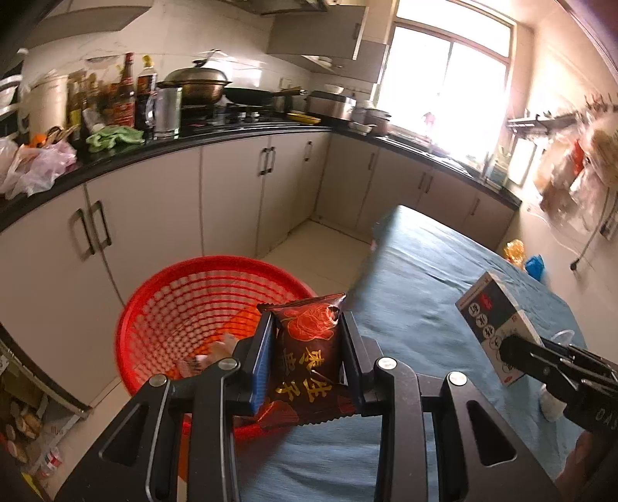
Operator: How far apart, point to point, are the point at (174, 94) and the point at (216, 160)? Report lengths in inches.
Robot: Approx. 11.4in.
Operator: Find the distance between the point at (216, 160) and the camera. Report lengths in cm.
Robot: Approx. 72.8cm.
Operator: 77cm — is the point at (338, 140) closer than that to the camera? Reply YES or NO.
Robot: NO.
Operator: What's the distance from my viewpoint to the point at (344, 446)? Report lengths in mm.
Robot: Approx. 132mm.
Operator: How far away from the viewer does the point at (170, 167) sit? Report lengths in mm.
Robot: Approx. 568mm.
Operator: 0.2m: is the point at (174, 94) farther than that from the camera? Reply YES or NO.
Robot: YES.
